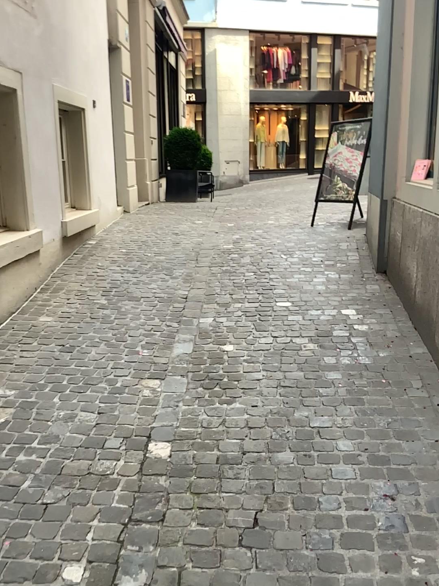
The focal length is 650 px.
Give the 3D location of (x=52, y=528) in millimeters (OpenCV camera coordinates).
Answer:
(-600, 844, 2307)

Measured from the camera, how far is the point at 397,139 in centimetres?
487

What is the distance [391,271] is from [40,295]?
2.68 metres

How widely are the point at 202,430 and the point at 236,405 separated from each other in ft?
0.91

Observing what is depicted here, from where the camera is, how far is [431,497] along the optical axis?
239cm

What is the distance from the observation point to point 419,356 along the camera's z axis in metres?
3.63

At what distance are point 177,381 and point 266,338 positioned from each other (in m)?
0.78

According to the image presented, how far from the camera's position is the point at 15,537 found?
225cm

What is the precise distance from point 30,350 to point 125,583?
2.08 m

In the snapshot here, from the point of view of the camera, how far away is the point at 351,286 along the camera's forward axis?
4.98 meters

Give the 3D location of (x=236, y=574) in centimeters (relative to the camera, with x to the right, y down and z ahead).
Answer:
(5, 90, 208)

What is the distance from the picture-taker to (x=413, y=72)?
4584 millimetres

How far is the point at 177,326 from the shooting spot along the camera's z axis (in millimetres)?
4293

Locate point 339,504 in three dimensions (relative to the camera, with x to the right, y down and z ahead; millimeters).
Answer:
(444, 778, 2394)

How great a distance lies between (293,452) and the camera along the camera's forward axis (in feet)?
9.05

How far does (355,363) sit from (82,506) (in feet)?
5.82

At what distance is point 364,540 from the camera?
2195mm
